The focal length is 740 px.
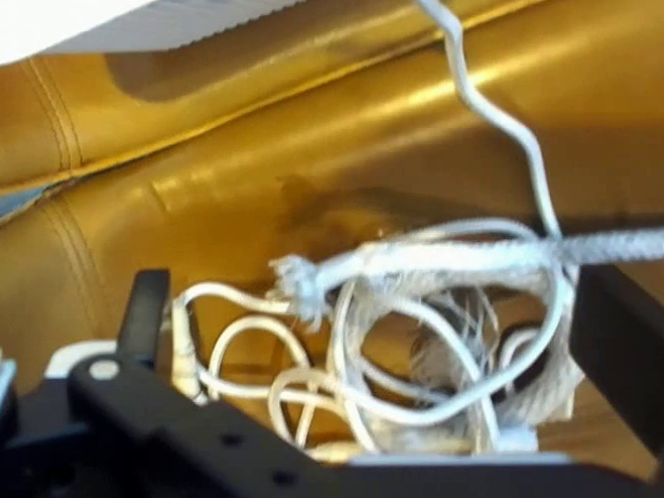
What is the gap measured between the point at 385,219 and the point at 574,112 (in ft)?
0.343

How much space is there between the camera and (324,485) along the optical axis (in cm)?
8.6

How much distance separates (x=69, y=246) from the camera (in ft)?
1.231

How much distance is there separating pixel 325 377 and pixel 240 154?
130mm

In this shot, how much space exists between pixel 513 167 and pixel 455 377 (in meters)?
0.116

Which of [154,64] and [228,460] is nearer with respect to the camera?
[228,460]

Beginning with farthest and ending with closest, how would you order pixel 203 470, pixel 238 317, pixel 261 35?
pixel 238 317
pixel 261 35
pixel 203 470

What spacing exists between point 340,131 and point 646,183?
150mm

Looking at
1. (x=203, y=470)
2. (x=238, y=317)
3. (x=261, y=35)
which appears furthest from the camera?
(x=238, y=317)

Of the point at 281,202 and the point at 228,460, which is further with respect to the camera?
the point at 281,202

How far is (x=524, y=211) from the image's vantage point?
0.387m

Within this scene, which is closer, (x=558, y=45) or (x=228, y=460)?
(x=228, y=460)

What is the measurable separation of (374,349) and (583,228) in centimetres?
12.5

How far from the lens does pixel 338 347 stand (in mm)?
401

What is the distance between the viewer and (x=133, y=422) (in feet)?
0.327

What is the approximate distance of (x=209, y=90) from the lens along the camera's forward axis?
37.3 centimetres

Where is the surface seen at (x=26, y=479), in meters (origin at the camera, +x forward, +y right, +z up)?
(0.106, -0.045, -0.034)

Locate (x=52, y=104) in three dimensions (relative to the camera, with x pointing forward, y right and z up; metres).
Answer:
(0.353, -0.139, 0.072)

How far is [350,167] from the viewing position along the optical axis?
1.271 feet

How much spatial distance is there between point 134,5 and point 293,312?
0.742 feet

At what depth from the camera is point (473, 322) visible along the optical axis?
0.404 meters

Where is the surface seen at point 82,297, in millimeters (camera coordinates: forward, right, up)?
(381, -133, -26)

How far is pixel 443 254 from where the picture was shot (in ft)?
1.284
